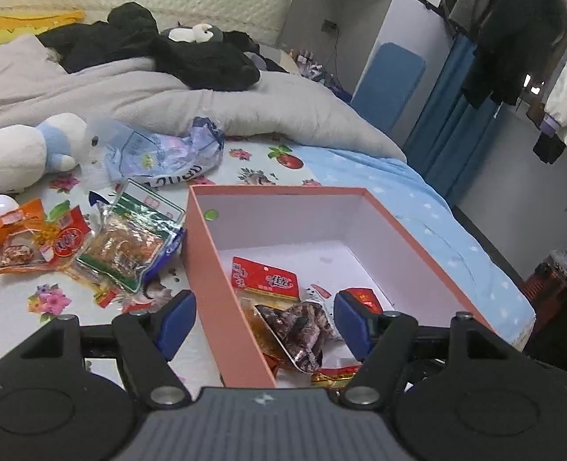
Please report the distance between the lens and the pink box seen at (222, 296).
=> About 31.1 cm.
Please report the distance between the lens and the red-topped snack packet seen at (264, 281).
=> About 45.2 cm.
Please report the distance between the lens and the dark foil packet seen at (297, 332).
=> About 35.5 cm.
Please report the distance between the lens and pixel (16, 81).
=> About 56.2 cm.
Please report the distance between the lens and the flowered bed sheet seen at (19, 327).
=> About 27.7 cm.
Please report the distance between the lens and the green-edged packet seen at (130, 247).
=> About 40.1 cm.
